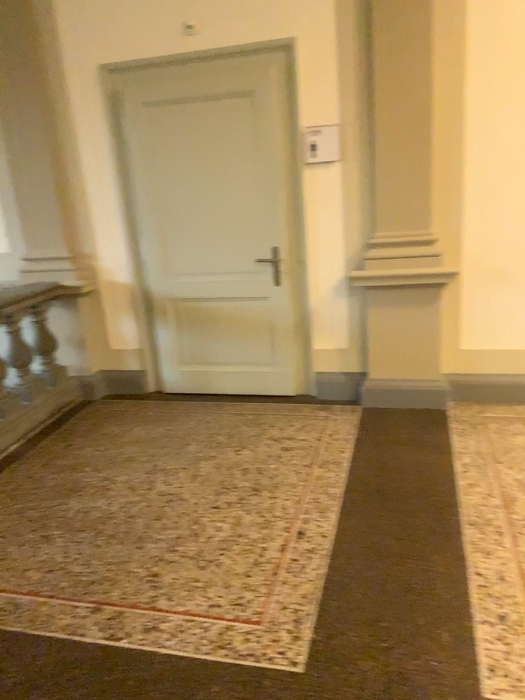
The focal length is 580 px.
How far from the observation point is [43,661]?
6.50ft

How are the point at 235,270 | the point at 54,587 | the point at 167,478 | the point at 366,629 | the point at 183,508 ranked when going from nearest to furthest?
the point at 366,629 → the point at 54,587 → the point at 183,508 → the point at 167,478 → the point at 235,270

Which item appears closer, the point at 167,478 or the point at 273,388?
the point at 167,478

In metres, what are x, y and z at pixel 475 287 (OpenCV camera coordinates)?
(1.36, -0.35, 3.67)

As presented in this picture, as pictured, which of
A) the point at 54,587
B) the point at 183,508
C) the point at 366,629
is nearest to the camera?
the point at 366,629

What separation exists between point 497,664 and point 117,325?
10.9ft

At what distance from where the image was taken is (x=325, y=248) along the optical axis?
3.81 m

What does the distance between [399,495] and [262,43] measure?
8.93ft

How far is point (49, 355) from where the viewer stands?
171 inches

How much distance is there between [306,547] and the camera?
2.46 meters

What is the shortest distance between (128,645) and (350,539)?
0.99m

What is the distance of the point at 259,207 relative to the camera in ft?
12.5

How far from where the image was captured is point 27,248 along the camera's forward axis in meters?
4.21

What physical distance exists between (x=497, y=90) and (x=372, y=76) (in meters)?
0.71

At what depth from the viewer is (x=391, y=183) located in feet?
11.6

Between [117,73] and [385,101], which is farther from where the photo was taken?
[117,73]

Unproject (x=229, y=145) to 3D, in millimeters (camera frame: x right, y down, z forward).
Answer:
(-202, -1264, 3711)

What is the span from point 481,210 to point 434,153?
0.45m

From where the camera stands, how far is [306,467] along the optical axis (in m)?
3.13

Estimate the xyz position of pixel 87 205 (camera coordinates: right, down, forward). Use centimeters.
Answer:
(-124, -98, 412)

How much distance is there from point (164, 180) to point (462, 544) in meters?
2.85

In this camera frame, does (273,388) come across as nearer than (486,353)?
No

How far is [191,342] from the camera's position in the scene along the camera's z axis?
166 inches
